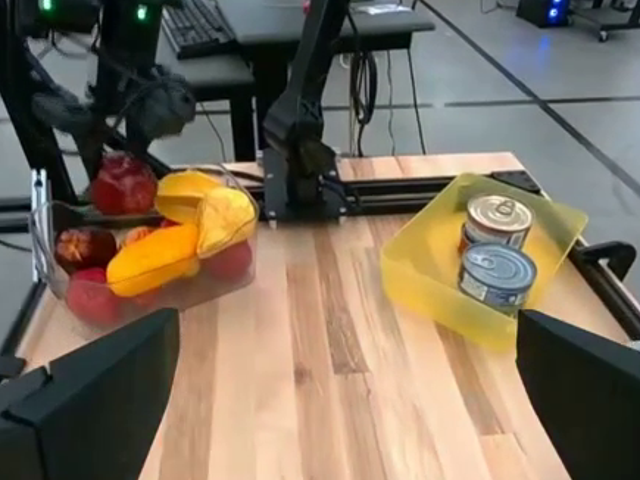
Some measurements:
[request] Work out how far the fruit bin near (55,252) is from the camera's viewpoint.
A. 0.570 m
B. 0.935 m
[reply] A. 0.570 m
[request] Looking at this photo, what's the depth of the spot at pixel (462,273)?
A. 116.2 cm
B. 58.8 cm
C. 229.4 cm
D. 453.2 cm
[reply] B. 58.8 cm
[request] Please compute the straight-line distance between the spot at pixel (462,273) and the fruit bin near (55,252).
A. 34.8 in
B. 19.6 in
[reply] B. 19.6 in
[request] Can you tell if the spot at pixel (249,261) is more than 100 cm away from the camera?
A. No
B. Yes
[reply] A. No
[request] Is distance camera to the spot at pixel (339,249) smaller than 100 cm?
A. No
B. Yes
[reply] B. Yes
